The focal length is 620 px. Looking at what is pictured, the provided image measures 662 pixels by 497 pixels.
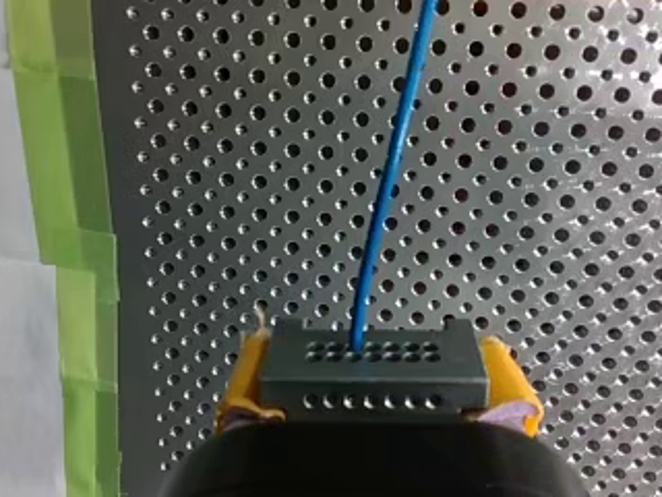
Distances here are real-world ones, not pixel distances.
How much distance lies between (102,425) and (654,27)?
0.43 metres

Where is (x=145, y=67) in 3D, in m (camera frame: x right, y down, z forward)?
(-0.105, -0.103, 0.366)

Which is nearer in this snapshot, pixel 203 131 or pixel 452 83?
pixel 452 83

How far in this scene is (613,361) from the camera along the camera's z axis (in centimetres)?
38.3

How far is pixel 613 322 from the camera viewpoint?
37.1cm

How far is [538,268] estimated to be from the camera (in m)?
0.37

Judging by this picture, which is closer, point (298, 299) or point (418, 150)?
point (418, 150)

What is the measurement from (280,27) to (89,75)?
0.12 meters

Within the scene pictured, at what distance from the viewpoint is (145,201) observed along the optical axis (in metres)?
0.39

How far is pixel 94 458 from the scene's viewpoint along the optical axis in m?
0.46

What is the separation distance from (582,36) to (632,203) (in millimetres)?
97

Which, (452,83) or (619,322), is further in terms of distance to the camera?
(619,322)

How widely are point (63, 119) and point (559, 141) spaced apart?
11.37 inches

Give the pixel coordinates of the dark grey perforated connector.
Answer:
(375, 363)

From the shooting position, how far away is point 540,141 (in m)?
0.35

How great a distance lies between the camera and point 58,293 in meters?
0.42

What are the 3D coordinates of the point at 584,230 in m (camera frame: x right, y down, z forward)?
(0.148, -0.010, 0.357)

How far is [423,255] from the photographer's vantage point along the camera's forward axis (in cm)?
39.0
